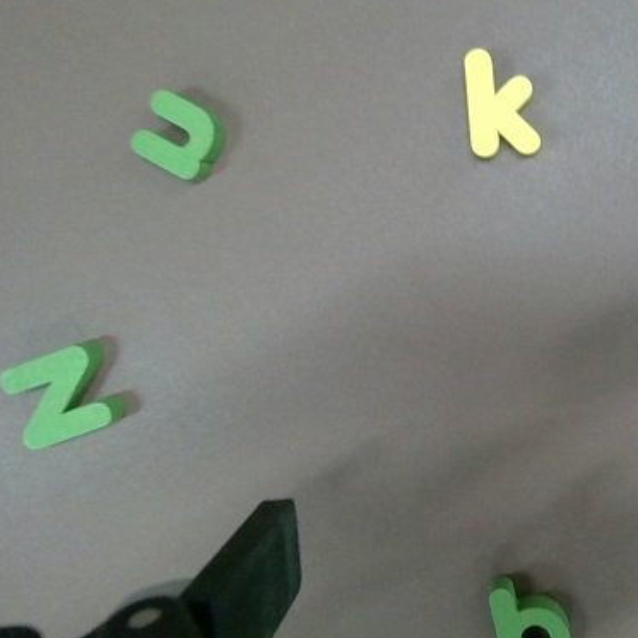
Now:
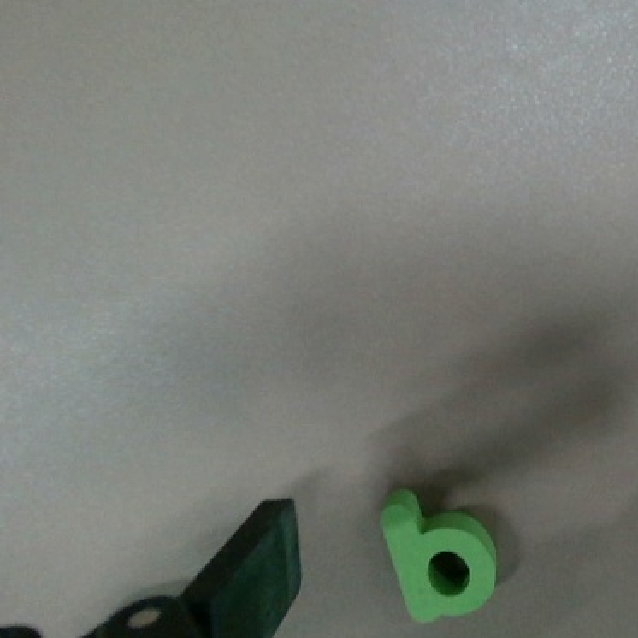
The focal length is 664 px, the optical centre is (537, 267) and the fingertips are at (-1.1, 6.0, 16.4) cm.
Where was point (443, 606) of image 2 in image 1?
out of view
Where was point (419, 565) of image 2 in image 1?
[515, 635]
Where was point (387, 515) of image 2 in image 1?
[493, 597]
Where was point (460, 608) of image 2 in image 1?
out of view
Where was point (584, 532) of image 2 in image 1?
[632, 586]
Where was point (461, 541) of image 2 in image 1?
[545, 617]
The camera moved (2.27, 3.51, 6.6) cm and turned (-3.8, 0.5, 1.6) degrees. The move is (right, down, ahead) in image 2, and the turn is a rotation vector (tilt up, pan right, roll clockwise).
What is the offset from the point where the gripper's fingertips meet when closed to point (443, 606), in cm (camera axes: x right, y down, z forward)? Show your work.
Match in image 1: out of view, so can't triangulate
Depth ≈ 16.3 cm
Right of the camera = (x - centre x) * depth / focal length = (443 - 537) * 16.3 / 664 = -2.3 cm
Down from the camera = (y - centre y) * depth / focal length = (606 - 267) * 16.3 / 664 = 8.3 cm
Offset = (right, down, depth) - fingertips = (-2.3, 8.3, 16.3) - (-1.1, 6.0, 16.4) = (-1.2, 2.3, -0.1) cm
Is that point where the fingertips would close? no
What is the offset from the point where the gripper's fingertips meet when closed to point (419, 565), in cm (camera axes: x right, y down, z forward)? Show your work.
Match in image 1: (515, 635)
Lens distortion: small
Without the rotation = (515, 635) rotated by (3.8, -0.5, -1.6) degrees = (519, 580)
Disparity in x = 519 - 419 = 100 px
Pixels from centre = 519 - 537 = -18 px
Depth = (focal length * move right - pixels from centre * move ahead) / disparity = (664 * 2.27 - (-18) * 6.6) / 100 = (1507.28 - (-118.8)) / 100 = 1626.08 / 100 = 16.3 cm
Right of the camera = (x - centre x) * depth / focal length = (419 - 537) * 16.3 / 664 = -2.9 cm
Down from the camera = (y - centre y) * depth / focal length = (565 - 267) * 16.3 / 664 = 7.3 cm
Offset = (right, down, depth) - fingertips = (-2.9, 7.3, 16.3) - (-1.1, 6.0, 16.4) = (-1.8, 1.3, -0.1) cm
Is that point where the fingertips would close? maybe
